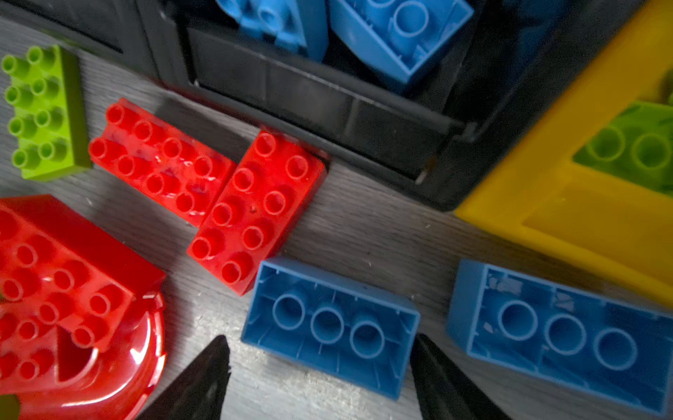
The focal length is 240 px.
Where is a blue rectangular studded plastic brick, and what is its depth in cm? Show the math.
Position in the image: (326, 321)
Edges: (252, 299), (410, 351)
Size in the image = √((410 − 252)² + (351 − 299)²) = 166 px
Actual size ≈ 6.3 cm
Depth = focal length × actual size / size in the image = 240 × 6.3 / 166 = 9.1 cm
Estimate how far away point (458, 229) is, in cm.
10.9
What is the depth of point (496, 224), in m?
0.074
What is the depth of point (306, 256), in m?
0.116
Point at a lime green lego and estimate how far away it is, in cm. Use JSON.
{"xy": [47, 126], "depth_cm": 11.9}
